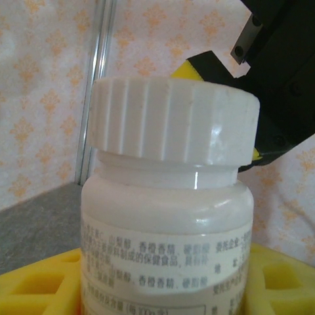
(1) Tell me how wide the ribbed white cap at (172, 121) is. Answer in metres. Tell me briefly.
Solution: It's about 0.017 m across.
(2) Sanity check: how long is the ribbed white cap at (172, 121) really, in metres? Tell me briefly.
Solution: Probably 0.041 m.
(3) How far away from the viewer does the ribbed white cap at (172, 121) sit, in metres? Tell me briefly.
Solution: Its depth is about 0.053 m.
